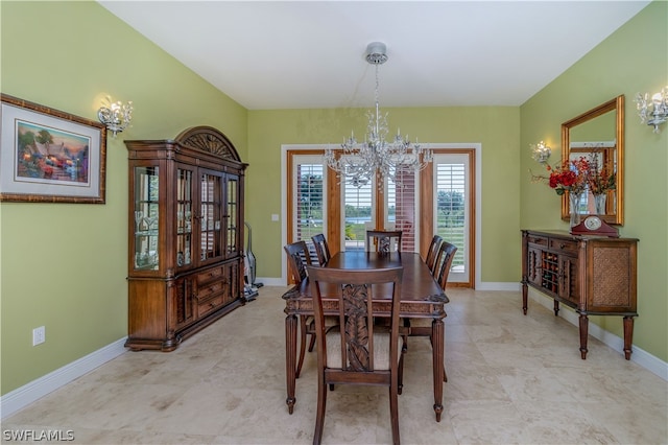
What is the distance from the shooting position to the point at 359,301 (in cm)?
165

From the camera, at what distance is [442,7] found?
258 cm

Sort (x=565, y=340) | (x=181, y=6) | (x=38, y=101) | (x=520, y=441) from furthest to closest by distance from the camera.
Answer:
(x=565, y=340) → (x=181, y=6) → (x=38, y=101) → (x=520, y=441)

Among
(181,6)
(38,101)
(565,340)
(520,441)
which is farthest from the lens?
(565,340)

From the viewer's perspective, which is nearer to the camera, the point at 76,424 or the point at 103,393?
the point at 76,424

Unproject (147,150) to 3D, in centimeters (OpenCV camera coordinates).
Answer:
(-165, -63, 291)

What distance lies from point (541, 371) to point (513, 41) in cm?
290

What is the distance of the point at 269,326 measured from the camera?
3.56 m

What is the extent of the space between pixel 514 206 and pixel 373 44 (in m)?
3.37

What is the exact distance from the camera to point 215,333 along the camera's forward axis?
3.34 m

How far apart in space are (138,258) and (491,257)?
470cm

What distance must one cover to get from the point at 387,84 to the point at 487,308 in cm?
311

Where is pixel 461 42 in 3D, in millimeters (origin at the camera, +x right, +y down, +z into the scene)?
(1204, -1695, 3094)

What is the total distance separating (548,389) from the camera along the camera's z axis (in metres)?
2.30

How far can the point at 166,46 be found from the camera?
3242mm

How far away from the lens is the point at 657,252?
2.54 meters

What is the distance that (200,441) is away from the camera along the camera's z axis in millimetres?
1785

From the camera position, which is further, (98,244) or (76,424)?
(98,244)

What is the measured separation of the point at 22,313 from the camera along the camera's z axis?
82.8 inches

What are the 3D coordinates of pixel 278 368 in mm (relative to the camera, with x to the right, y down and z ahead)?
(-444, 1158, 2613)

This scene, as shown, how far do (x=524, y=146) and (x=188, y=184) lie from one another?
15.0ft

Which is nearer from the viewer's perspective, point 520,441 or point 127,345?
point 520,441

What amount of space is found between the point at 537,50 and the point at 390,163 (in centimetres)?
180
